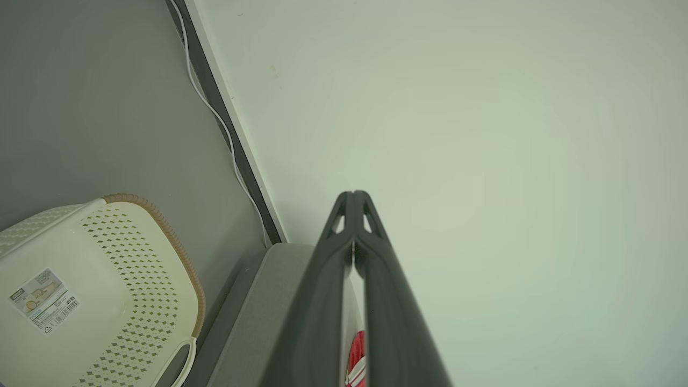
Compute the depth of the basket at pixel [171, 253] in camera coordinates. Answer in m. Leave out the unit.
0.408
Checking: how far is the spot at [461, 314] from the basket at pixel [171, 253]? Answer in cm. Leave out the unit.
98.1
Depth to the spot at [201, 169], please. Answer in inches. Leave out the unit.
26.1
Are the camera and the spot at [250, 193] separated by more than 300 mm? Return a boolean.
True
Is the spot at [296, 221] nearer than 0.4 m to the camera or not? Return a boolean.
False
